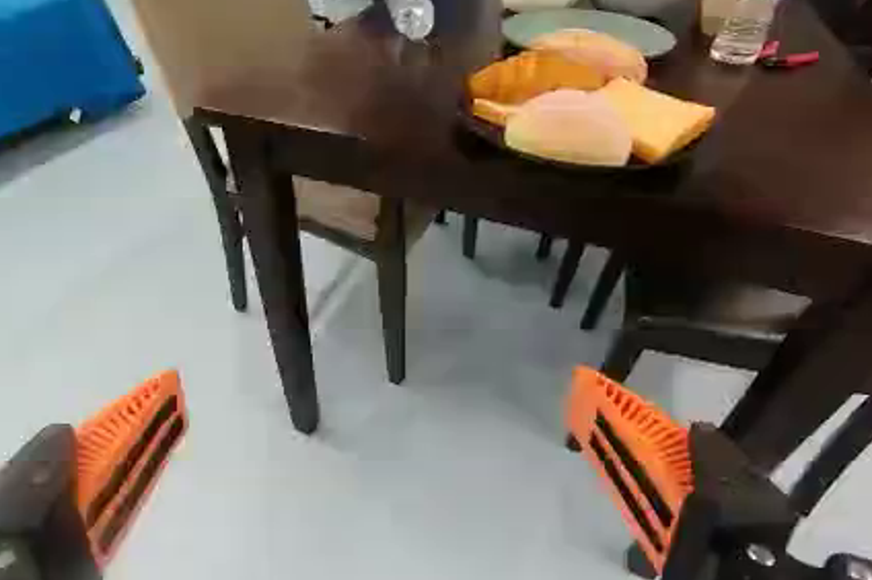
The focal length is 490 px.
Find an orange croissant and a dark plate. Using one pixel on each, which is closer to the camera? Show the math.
Orange croissant: at (521, 79), depth ≈ 50.6 cm
Dark plate: at (636, 167), depth ≈ 44.2 cm
Depths: 44.2 < 50.6
Answer: dark plate
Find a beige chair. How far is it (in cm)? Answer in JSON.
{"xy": [216, 5], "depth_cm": 83.2}
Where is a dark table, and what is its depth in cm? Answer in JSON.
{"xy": [852, 192], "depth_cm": 42.8}
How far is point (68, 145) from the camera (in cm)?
199.5
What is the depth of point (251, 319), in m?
1.26
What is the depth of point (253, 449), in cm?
99.2
